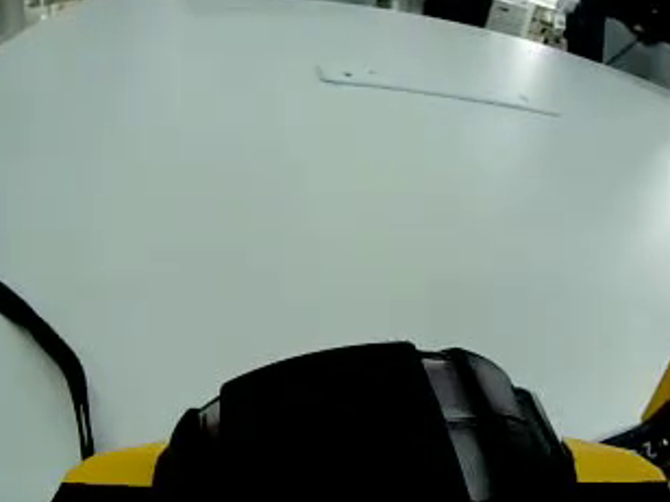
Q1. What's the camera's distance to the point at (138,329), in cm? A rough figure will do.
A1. 17

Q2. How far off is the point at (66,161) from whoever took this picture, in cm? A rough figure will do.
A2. 27

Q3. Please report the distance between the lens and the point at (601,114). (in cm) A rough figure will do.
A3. 57

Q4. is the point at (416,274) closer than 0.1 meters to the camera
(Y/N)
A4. N

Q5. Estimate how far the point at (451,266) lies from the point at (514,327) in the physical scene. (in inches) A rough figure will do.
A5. 2

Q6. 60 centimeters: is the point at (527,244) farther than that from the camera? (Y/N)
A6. N

